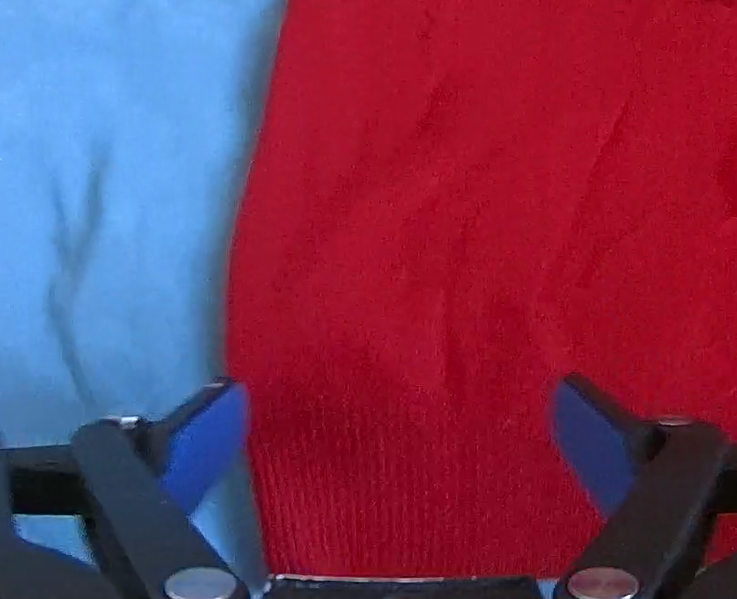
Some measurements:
delta depth the point at 432,106 vs the point at 438,391? Answer in m. -> 0.063 metres
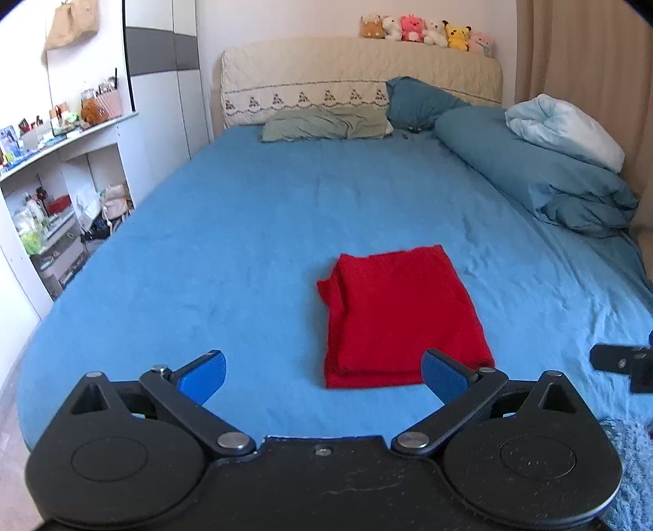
delta depth the point at 314,66 vs the point at 519,297? Answer in m. -> 0.983 metres
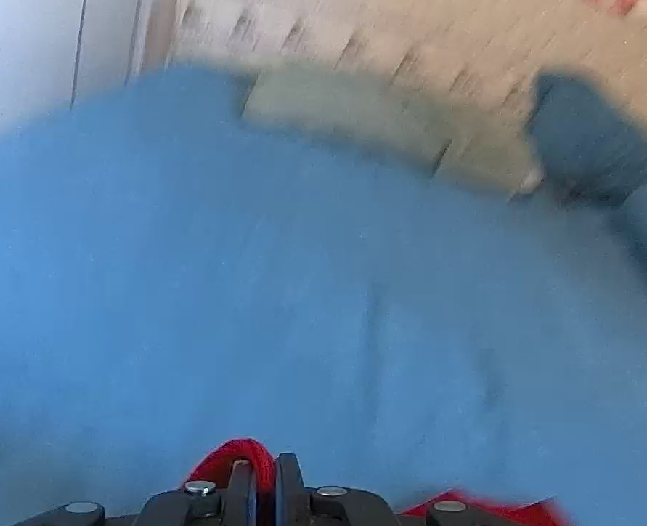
delta depth the point at 101,18 vs the point at 519,388? Answer in m. -> 0.738 metres
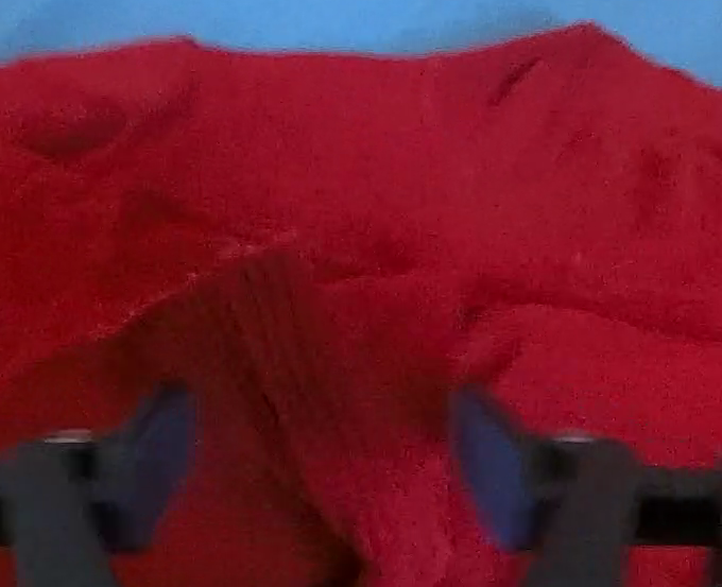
delta depth the point at 684,154 vs the point at 536,369? Answer in m. -> 0.050 metres
